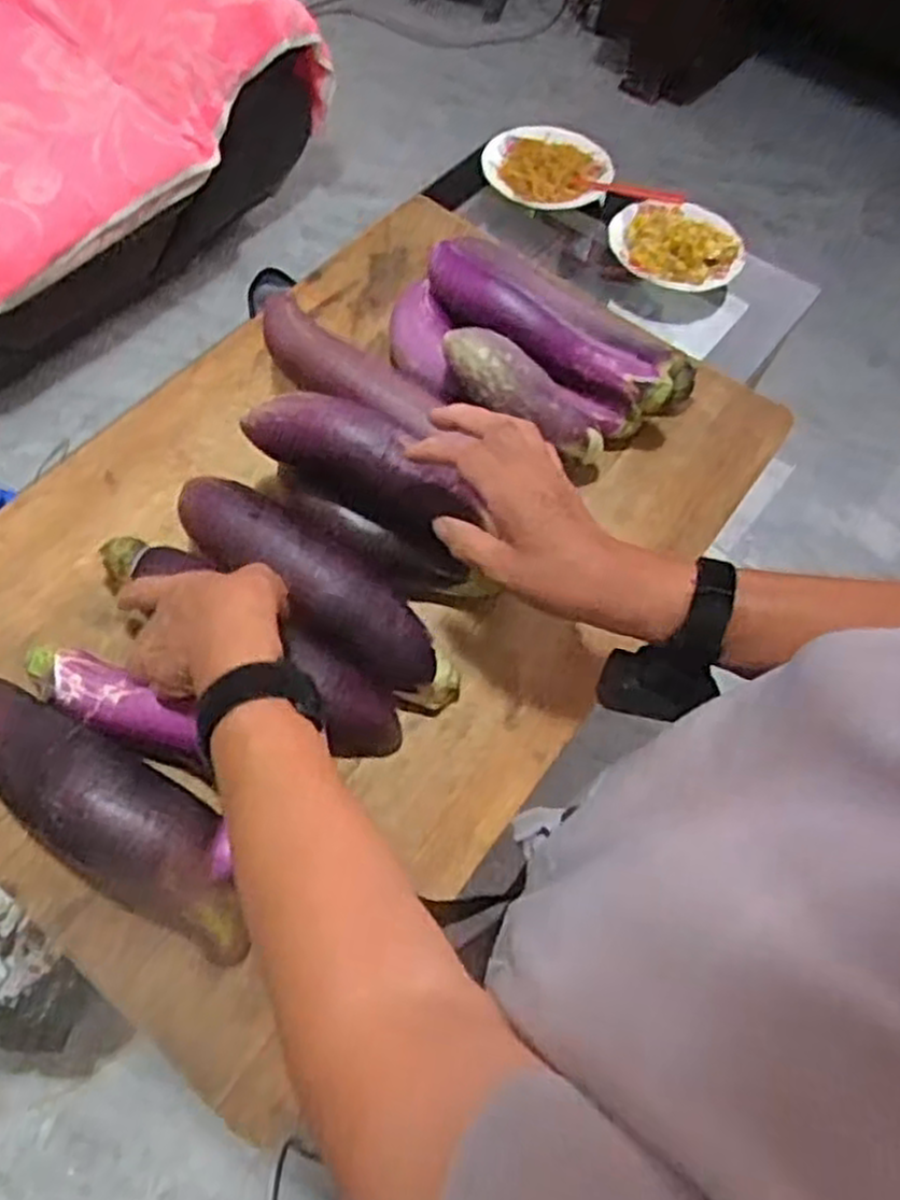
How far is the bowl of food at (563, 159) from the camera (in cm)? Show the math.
Opposite edges: (480, 166), (613, 167)
Real span ≈ 21.7 cm
Apparent span = sqrt((613 - 480)^2 + (167 - 166)^2) = 133 px
Focal length ≈ 850 px
Distance from the camera = focal length * real span / apparent span = 850 * 21.7 / 133 = 138.7 cm
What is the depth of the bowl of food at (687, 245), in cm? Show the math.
Opposite edges: (608, 245), (745, 249)
Real span ≈ 20.7 cm
Apparent span = sqrt((745 - 608)^2 + (249 - 245)^2) = 137 px
Distance from the camera = focal length * real span / apparent span = 850 * 20.7 / 137 = 128.4 cm
